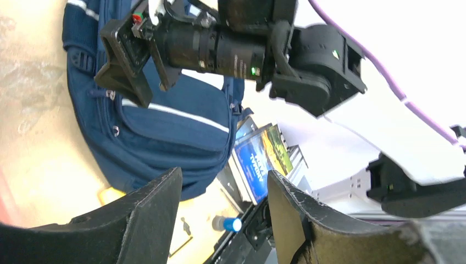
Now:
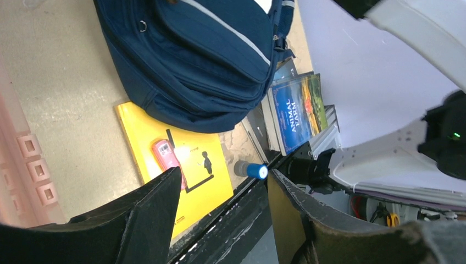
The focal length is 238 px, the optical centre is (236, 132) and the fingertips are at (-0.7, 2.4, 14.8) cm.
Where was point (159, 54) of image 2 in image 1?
[132, 148]
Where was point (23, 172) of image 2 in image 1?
out of view
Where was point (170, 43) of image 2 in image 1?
[139, 138]
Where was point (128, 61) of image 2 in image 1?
[107, 159]
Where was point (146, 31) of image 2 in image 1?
[119, 133]
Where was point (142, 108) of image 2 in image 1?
[123, 191]
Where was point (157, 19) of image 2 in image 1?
[125, 125]
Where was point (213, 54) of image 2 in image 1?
[176, 140]
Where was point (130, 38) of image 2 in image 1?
[107, 142]
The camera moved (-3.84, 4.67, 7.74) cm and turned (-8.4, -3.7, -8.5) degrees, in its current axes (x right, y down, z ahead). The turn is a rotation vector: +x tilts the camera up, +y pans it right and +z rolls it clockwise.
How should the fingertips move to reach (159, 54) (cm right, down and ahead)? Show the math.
Match in image 1: (132, 148)
Lens distortion: small
Corrected for the turn = (132, 148) rotated by (8.4, 3.7, 8.5) degrees = (151, 99)
Shift in y = 99 − 54 = 45 px
Pixels from centre = 99 − 132 = -33 px
Depth = (focal length × move down − pixels from centre × move ahead) ÷ shift = (238 × 4.67 − (-33) × 7.74) ÷ 45 = (1111.46 − (-255.42)) ÷ 45 = 1366.88 ÷ 45 = 30.4 cm
Right of the camera ≈ -9.9 cm
Down from the camera ≈ -10.2 cm
From the fingertips = (right, down, depth) − fingertips = (-9.9, -10.2, 30.4) − (-0.7, 2.4, 14.8) = (-9.2, -12.6, 15.6) cm
Between the fingers? no
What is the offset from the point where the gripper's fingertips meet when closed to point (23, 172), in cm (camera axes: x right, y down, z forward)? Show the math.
Match in image 1: out of view, so can't triangulate
Depth by eye ≈ 17.0 cm
Right of the camera ≈ -15.4 cm
Down from the camera ≈ 2.9 cm
From the fingertips = (right, down, depth) − fingertips = (-15.4, 2.9, 17.0) − (-0.7, 2.4, 14.8) = (-14.7, 0.5, 2.2) cm
Between the fingers? no
